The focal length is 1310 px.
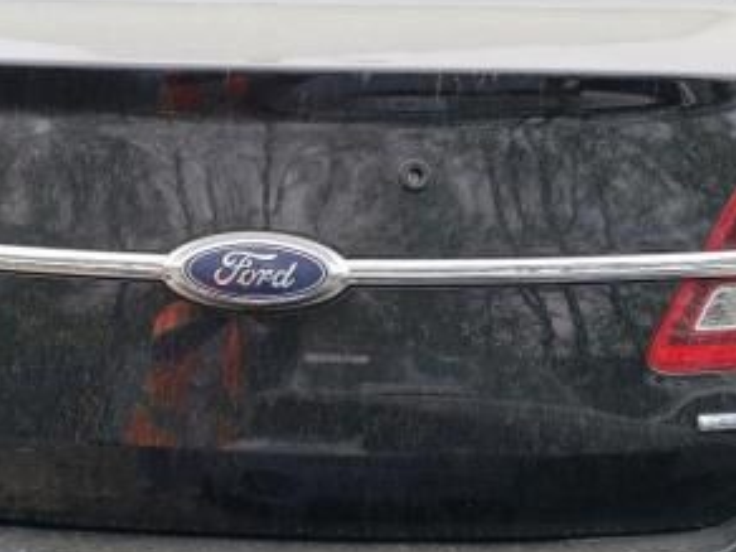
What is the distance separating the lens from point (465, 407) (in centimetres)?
147

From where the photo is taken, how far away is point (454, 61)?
1509 millimetres

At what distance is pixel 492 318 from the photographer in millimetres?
1457

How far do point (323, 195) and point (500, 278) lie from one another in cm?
21

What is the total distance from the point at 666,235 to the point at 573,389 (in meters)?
0.20

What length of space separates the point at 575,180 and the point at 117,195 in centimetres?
50

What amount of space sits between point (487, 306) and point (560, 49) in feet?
1.13

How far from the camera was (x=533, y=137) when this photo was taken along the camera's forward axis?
1.48m

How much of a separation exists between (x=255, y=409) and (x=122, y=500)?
0.63 feet

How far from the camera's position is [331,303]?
1420 mm

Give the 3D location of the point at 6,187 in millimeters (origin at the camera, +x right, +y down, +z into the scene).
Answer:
(-400, -98, 1415)

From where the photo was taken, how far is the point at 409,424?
1.46 metres

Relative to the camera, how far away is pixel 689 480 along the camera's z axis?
1528 mm

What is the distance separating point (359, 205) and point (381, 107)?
0.38 feet

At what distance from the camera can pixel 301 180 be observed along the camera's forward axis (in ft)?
4.66

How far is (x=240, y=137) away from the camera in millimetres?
1427

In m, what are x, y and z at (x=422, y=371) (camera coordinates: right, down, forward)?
(0.06, 0.11, 1.45)

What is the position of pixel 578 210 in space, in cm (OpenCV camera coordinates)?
(23, -7, 147)
